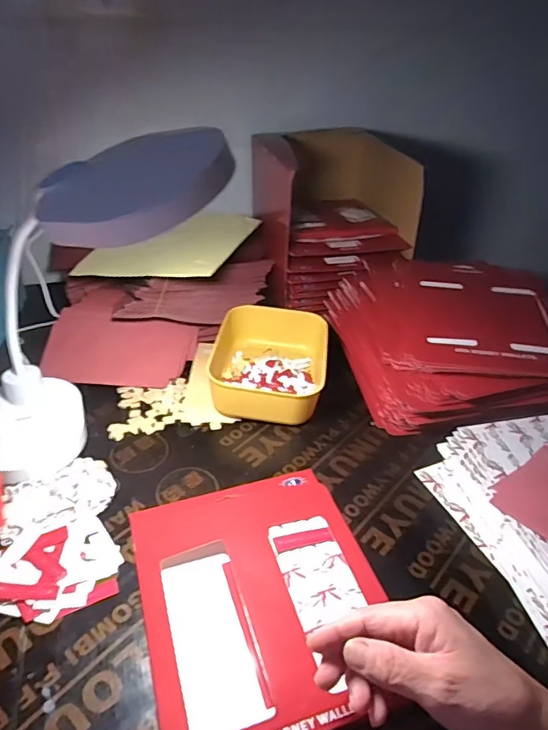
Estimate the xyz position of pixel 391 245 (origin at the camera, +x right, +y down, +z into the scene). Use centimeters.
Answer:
(18.1, -18.5, 78.9)

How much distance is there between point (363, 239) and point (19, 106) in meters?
0.905

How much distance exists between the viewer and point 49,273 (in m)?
0.874

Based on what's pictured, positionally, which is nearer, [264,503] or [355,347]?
[264,503]

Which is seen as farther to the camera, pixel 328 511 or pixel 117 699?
pixel 328 511

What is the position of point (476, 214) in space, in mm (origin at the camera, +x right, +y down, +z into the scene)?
(381, -283, 963)

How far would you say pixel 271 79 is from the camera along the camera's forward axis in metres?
0.935

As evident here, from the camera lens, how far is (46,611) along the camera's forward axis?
0.421 metres

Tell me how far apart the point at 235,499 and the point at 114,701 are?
19.7 centimetres

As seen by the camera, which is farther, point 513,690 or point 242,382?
point 242,382

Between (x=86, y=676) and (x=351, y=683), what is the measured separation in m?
0.200

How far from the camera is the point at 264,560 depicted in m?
0.448

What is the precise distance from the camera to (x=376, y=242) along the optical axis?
80.2 centimetres

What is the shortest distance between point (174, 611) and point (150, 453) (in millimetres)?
197

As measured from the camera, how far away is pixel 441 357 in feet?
2.008

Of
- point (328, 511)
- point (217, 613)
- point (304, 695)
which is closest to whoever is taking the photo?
point (304, 695)

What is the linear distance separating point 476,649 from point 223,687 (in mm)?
181

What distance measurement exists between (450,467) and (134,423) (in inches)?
14.15

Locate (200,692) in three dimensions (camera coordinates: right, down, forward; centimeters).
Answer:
(-5.3, 23.5, 36.7)

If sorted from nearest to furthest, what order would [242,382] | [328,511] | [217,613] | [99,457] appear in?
[217,613], [328,511], [99,457], [242,382]

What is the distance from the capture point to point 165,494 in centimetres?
52.8

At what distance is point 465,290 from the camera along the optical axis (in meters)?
0.720

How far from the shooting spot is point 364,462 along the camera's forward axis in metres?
0.571
